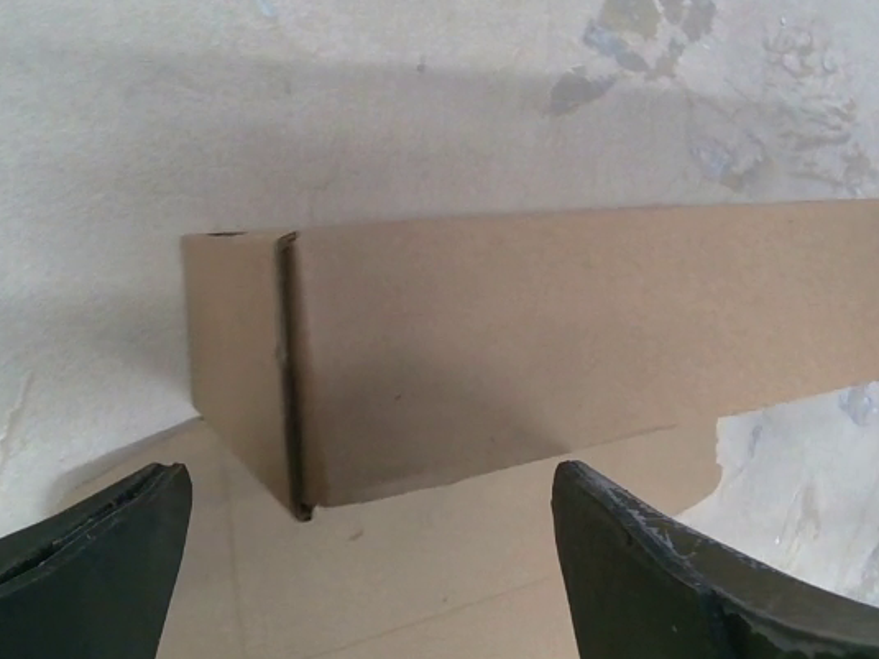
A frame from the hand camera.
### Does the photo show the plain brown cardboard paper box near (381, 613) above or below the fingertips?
below

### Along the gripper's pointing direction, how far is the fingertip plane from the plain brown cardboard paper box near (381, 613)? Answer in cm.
2.0

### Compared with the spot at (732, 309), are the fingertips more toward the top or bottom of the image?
bottom

